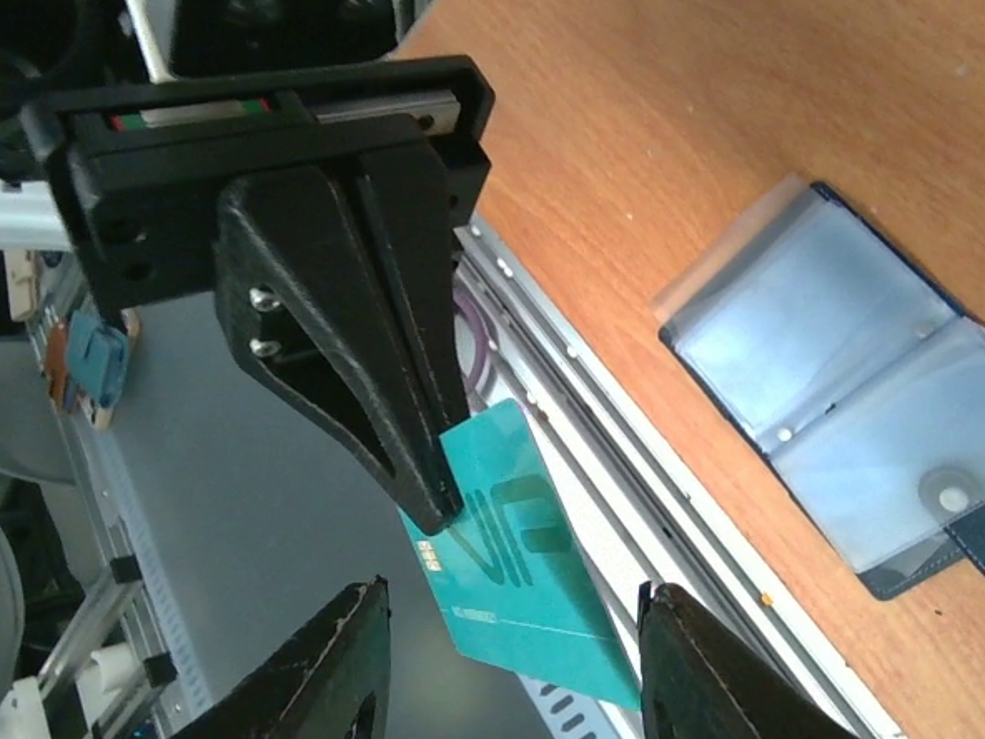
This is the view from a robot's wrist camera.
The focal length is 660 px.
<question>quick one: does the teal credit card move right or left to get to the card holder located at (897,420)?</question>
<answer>Right</answer>
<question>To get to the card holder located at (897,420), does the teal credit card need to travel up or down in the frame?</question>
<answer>Up</answer>
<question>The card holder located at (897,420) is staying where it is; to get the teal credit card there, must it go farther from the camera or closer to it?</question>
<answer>Farther</answer>
